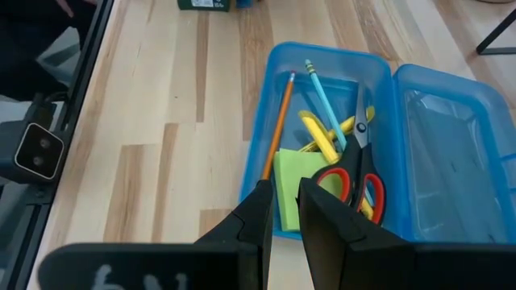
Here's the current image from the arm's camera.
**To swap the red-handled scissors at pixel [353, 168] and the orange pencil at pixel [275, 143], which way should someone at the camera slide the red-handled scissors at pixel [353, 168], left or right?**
left

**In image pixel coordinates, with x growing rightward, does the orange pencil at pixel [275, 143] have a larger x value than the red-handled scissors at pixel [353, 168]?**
no

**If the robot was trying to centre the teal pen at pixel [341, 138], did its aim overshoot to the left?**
yes

